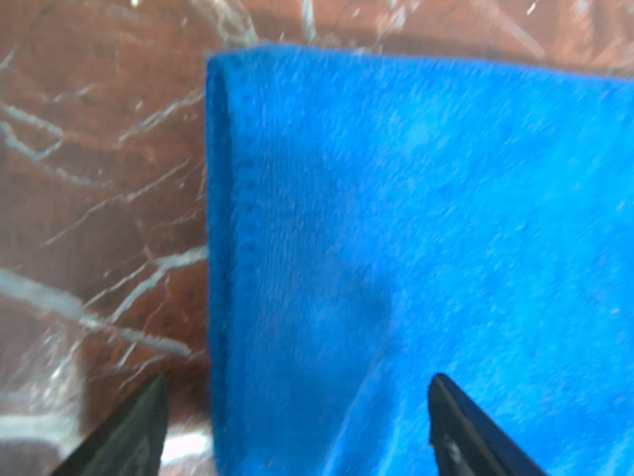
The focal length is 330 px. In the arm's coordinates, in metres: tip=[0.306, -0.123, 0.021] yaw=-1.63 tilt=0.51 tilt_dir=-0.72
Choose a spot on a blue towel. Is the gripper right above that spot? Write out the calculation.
Blue towel: at (478, 221)
Where the gripper would land: (287, 383)
Offset right in the picture: about 0.069 m
Offset up in the picture: about 0.043 m
Picture right, in the arm's axes = (cos(yaw), sin(yaw)) = (cos(-1.63), sin(-1.63)) = (-0.059, -0.998)
Picture up, in the arm's axes = (-sin(yaw), cos(yaw)) = (0.998, -0.059)
Move = offset right * picture right + offset up * picture up = 0.069 * (-0.059, -0.998) + 0.043 * (0.998, -0.059) = (0.039, -0.071) m
Target = tip + move = (0.306, -0.123) + (0.039, -0.071) = (0.345, -0.194) m
Length of the move = sqrt(0.039^2 + (-0.071)^2) = 0.081 m
Lined up (within 0.02 m)? 0.081 >= 0.02, so no
